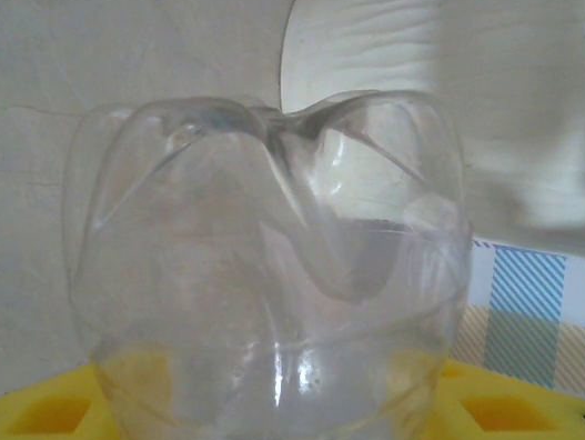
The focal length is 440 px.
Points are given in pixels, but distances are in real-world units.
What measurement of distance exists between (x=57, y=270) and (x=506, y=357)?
0.63 m

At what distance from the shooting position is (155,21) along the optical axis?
0.22 metres

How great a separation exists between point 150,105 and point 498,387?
0.20m

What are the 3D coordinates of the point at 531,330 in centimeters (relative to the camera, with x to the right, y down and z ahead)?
(33.3, 15.4, 62.4)

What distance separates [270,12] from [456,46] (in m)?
0.13

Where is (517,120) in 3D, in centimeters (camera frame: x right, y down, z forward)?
(11.0, -4.9, 21.5)

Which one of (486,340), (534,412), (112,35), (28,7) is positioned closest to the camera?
(534,412)

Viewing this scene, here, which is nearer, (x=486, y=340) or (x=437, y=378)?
(x=437, y=378)

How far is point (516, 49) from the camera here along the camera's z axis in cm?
20.6

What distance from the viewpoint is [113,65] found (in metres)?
0.20

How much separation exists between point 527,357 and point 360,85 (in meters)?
0.53

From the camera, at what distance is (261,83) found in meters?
0.29

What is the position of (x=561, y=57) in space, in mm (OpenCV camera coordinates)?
(119, -72, 195)

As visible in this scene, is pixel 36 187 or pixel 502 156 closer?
pixel 36 187

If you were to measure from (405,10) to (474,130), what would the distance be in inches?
3.06

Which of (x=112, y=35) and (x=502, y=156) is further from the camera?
(x=502, y=156)

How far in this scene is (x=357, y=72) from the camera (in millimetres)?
267

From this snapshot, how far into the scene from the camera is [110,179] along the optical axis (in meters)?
0.20

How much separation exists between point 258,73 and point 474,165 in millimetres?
149

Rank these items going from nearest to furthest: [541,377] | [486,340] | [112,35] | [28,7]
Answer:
[28,7], [112,35], [541,377], [486,340]

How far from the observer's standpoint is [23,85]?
0.17 metres

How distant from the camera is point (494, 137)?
0.743 ft

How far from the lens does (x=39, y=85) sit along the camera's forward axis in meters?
0.18
